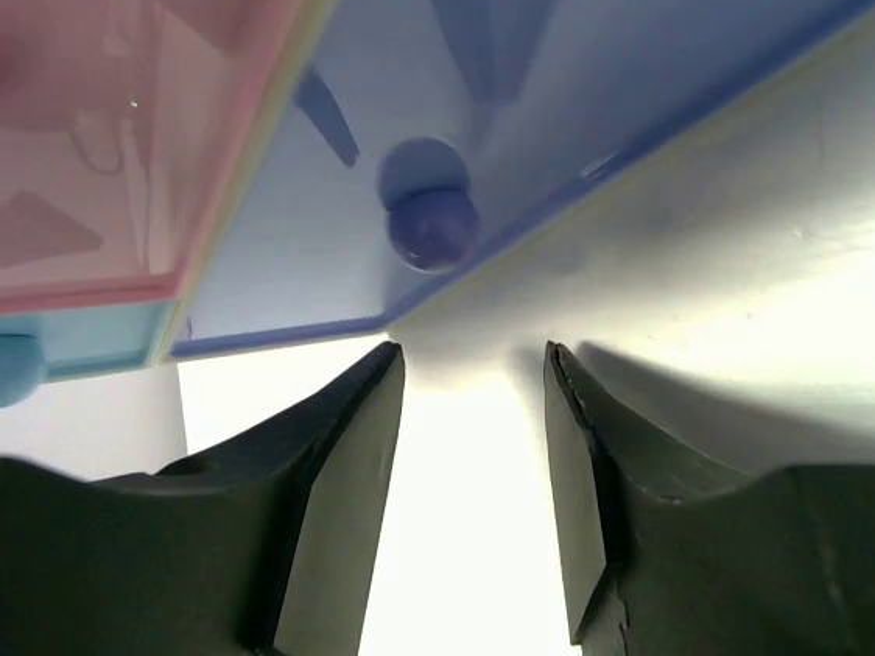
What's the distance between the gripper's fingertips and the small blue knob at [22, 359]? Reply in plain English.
4.0in, roughly.
